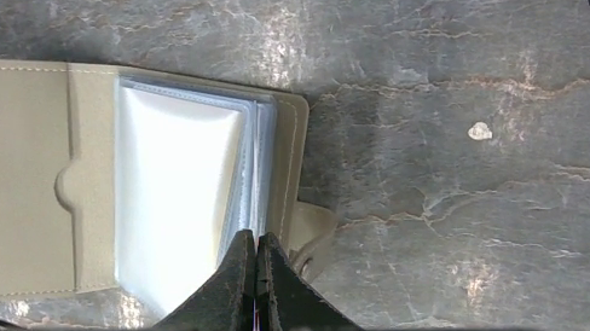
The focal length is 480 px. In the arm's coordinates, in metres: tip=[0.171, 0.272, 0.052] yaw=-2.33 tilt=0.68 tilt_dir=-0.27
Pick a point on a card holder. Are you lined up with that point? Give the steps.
Card holder: at (16, 133)
Going straight down, the gripper lands at: (284, 213)
Error right in the picture: about -0.107 m
Error up in the picture: about 0.027 m
Picture right, in the arm's axes = (cos(yaw), sin(yaw)) = (cos(-2.33), sin(-2.33)) = (-0.688, -0.725)
Picture up, in the arm's axes = (-sin(yaw), cos(yaw)) = (0.725, -0.688)
Move = error right * picture right + error up * picture up = -0.107 * (-0.688, -0.725) + 0.027 * (0.725, -0.688) = (0.093, 0.059) m
New position = tip + move = (0.171, 0.272) + (0.093, 0.059) = (0.264, 0.331) m
Distance to move = sqrt(0.093^2 + 0.059^2) = 0.110 m
Lined up (within 0.02 m)? 0.110 >= 0.02, so no
